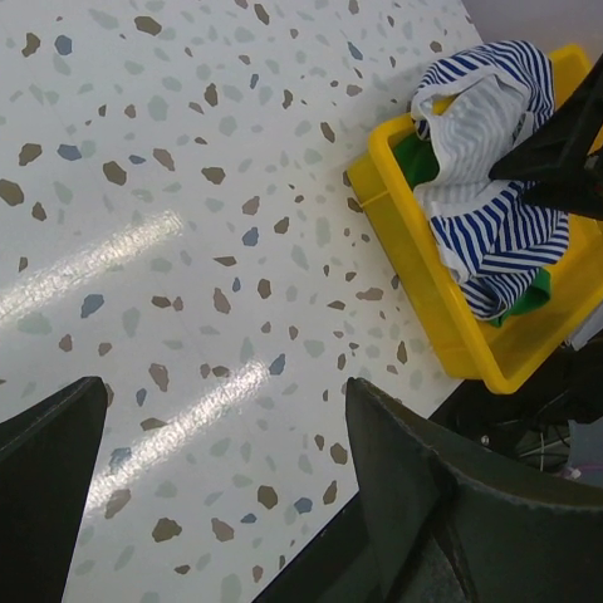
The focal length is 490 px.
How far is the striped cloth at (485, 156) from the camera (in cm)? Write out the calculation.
True size ~ 24.4 cm
Opposite edges: (474, 48), (502, 313)
Size in the image = sqrt((502 - 474)**2 + (313 - 48)**2) = 266 px
Depth = focal length * true size / size in the image = 490 * 24.4 / 266 = 44.9 cm
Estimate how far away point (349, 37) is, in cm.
47.8
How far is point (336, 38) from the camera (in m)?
0.470
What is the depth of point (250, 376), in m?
0.369
